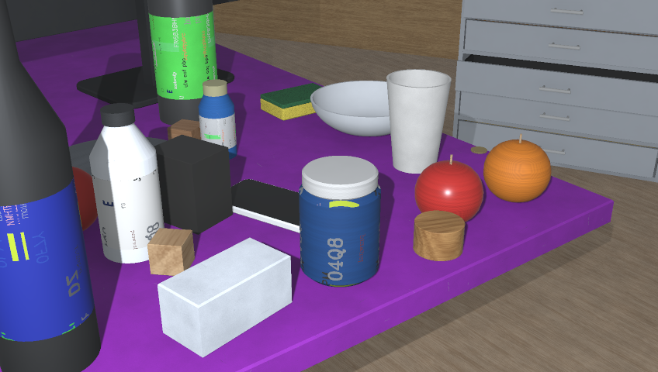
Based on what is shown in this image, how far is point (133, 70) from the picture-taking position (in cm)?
128.5

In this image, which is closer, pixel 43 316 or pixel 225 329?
pixel 43 316

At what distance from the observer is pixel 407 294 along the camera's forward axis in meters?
0.669

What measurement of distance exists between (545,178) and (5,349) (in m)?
0.552

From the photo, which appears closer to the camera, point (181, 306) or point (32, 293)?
point (32, 293)

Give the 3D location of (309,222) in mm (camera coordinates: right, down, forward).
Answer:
(-17, 33, 657)

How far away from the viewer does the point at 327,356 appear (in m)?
0.628

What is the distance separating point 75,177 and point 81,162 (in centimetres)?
18.8

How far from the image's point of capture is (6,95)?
482 mm

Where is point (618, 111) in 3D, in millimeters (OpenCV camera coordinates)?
(1002, -256, 2569)

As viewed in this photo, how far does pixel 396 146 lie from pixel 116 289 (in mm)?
385

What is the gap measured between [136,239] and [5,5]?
288 mm

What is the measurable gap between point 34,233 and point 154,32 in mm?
565

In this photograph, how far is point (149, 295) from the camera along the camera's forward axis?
0.667m

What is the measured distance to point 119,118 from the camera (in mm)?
672

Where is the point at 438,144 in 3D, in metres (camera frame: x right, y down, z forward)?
(0.134, -0.051, 0.905)

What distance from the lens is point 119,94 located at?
1164 millimetres

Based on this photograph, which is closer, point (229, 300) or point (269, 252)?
point (229, 300)

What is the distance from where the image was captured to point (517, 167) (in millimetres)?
795

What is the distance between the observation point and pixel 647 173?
2.608m

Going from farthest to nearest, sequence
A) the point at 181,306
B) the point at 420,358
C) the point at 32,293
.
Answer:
the point at 420,358 → the point at 181,306 → the point at 32,293

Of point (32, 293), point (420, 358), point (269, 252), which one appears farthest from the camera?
point (420, 358)

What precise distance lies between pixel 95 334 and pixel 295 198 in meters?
0.303
